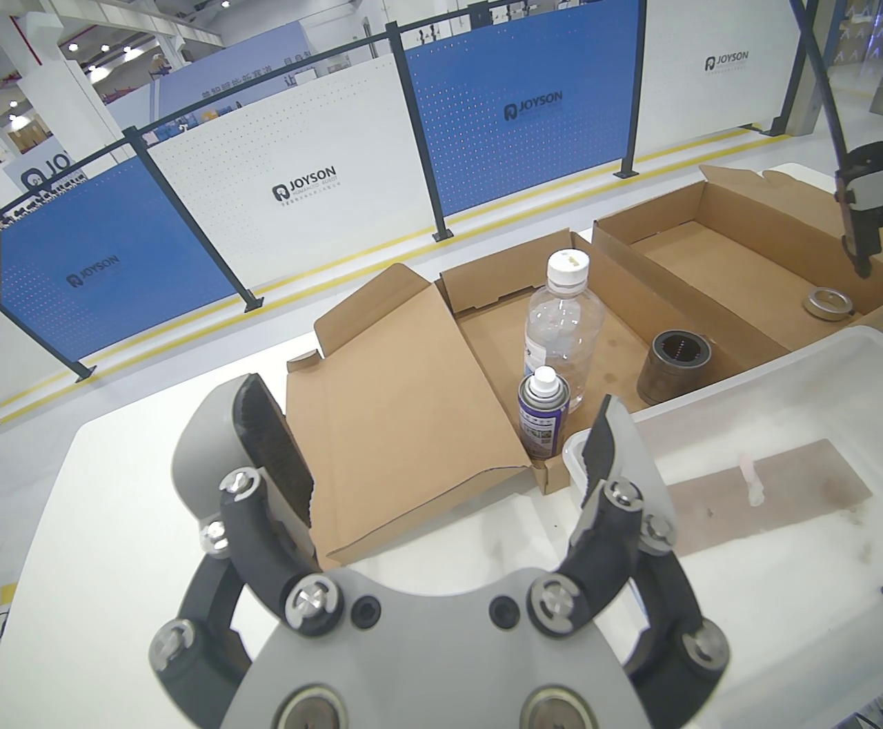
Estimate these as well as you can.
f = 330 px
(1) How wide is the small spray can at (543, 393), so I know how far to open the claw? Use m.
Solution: 0.039 meters
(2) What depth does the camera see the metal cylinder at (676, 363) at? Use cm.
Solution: 30.1 centimeters
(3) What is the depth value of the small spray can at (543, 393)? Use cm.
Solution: 27.3 centimeters
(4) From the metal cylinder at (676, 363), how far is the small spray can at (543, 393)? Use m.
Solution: 0.140 meters
